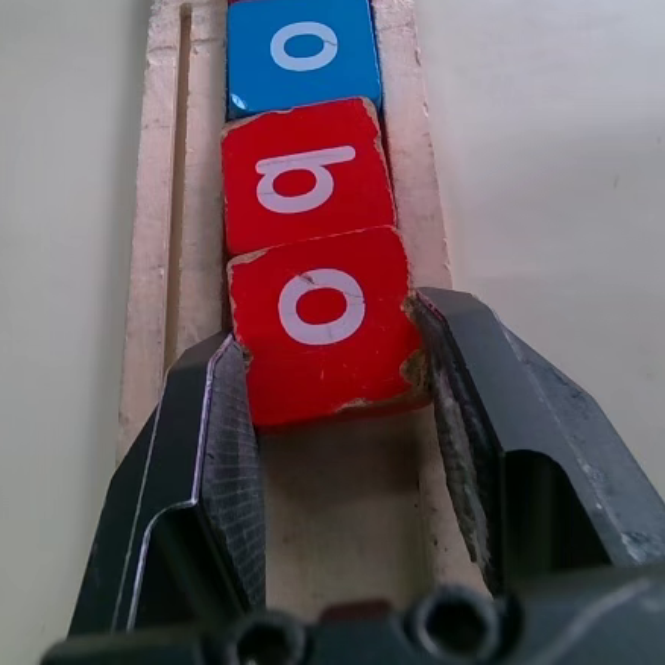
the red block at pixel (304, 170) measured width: 29 mm
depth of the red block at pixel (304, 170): 108 mm
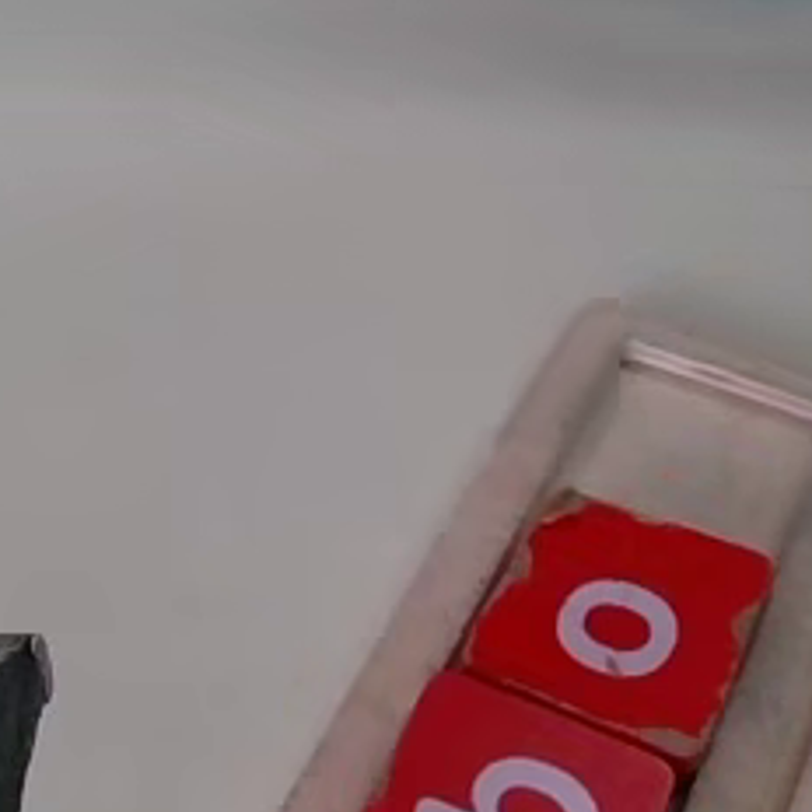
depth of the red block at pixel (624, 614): 172 mm
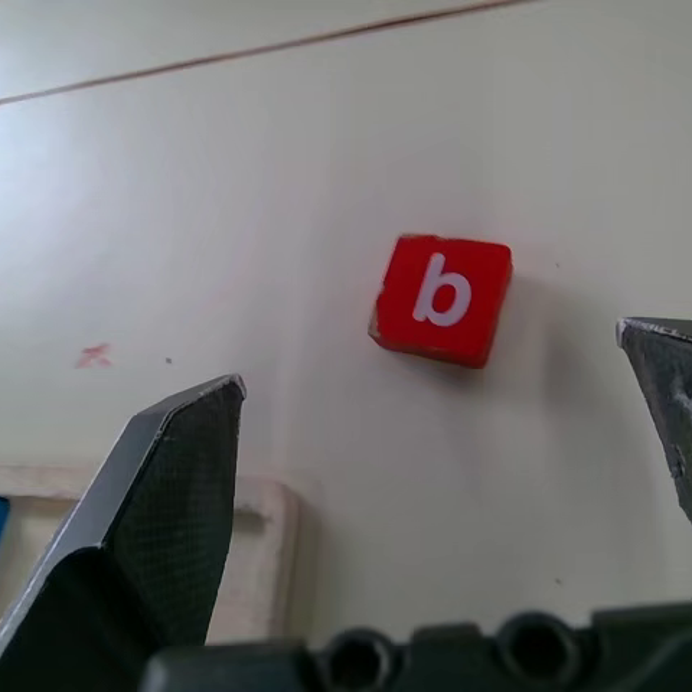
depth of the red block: 134 mm
